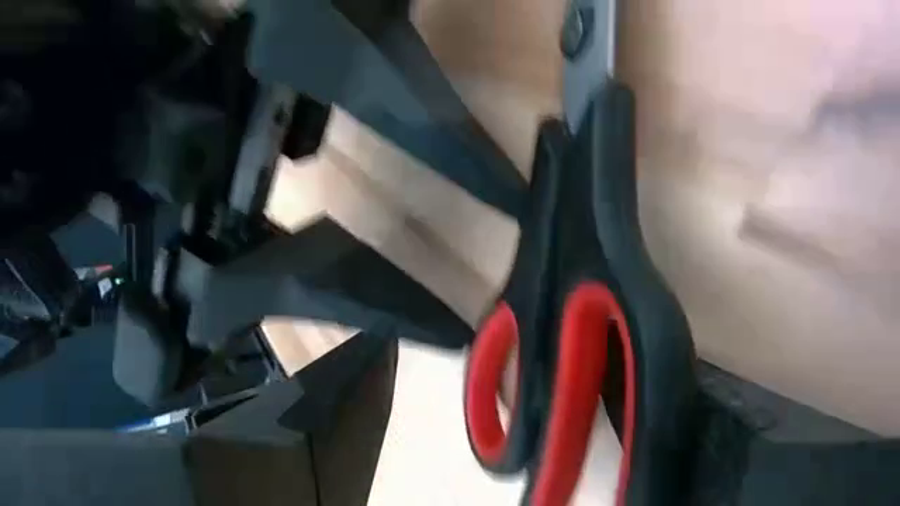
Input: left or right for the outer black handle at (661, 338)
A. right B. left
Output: A. right
